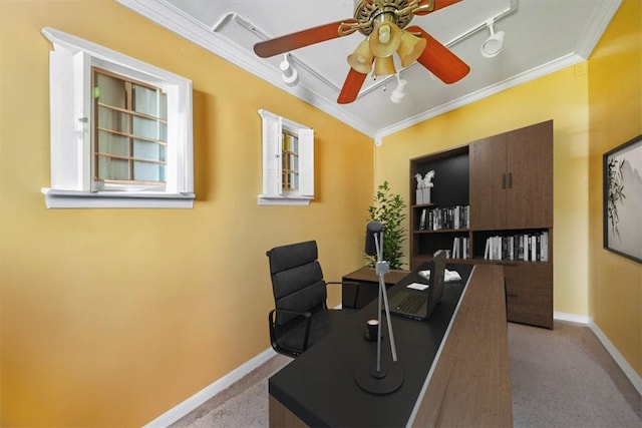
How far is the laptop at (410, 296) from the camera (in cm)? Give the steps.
Opposite edges: (389, 306), (446, 259)
True size ≈ 37.4 cm
Size in the image = √((446 − 389)² + (306 − 259)²) = 74 px
Focal length ≈ 240 px
Depth = focal length × true size ÷ size in the image = 240 × 37.4 ÷ 74 = 121.3 cm
